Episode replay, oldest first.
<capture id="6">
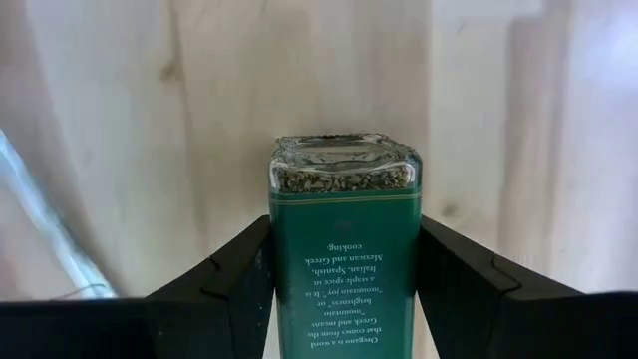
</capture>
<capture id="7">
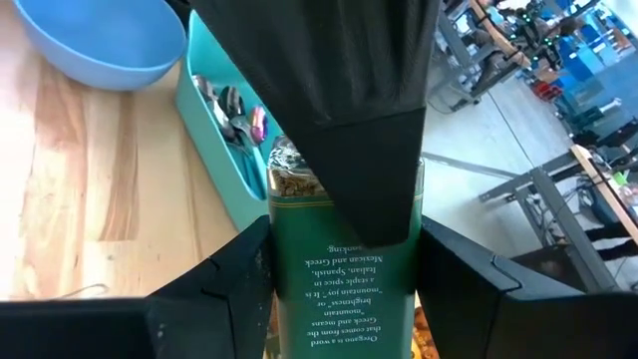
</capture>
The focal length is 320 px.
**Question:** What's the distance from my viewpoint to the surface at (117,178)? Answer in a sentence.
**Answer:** The distance between the lens and the surface at (117,178) is 32.3 cm.

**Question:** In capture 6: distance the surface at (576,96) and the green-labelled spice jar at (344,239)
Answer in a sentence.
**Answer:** The vector from the surface at (576,96) to the green-labelled spice jar at (344,239) has a length of 11.6 cm.

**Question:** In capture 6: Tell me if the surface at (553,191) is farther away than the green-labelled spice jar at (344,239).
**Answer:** yep

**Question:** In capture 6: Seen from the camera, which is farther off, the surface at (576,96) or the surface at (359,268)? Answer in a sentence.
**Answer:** For the surface at (576,96) versus the surface at (359,268), the deeper object is the surface at (576,96).

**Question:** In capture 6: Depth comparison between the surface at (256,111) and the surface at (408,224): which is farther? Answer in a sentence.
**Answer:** When the surface at (256,111) and the surface at (408,224) are compared by camera distance, the farther is the surface at (256,111).

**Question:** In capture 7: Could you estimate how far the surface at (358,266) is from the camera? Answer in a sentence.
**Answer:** The image puts the surface at (358,266) at a depth of 8.7 cm.

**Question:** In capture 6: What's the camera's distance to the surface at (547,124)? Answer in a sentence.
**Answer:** By my estimate, the surface at (547,124) is 13.0 cm from the camera.

